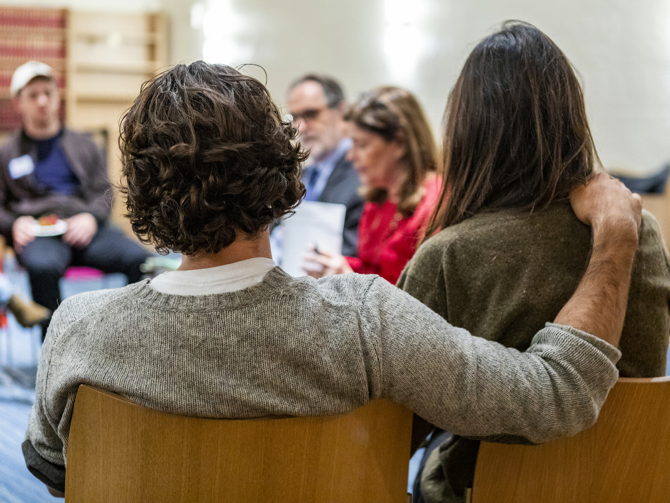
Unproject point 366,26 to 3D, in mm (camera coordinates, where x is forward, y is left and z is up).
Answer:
(5804, -277, 1945)

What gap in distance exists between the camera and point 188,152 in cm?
84

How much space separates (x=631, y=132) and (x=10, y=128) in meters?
6.52

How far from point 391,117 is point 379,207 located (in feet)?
1.05

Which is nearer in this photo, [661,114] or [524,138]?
[524,138]

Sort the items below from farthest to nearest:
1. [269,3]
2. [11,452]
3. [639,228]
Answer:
[269,3] > [11,452] > [639,228]

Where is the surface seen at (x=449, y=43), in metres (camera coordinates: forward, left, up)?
(5.14, -0.88, 1.60)

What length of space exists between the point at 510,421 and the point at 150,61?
8.29m

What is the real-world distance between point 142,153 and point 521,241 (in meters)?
0.62

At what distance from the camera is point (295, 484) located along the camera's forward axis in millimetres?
878

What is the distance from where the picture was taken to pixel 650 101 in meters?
4.23

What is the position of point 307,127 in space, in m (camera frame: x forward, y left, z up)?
(3.47, 0.14, 0.64)

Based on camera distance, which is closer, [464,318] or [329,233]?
[464,318]

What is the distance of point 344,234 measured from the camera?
110 inches

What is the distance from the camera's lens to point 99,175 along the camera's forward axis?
401 cm

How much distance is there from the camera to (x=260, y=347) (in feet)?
2.82

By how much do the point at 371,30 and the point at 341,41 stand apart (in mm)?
394

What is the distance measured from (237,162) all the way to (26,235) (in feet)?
10.2

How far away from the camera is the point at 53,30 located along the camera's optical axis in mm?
7745

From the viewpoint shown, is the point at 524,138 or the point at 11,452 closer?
the point at 524,138

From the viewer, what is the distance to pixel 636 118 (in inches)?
170

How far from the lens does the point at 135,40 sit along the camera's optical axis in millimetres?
8277

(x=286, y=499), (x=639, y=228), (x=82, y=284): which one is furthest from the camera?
(x=82, y=284)
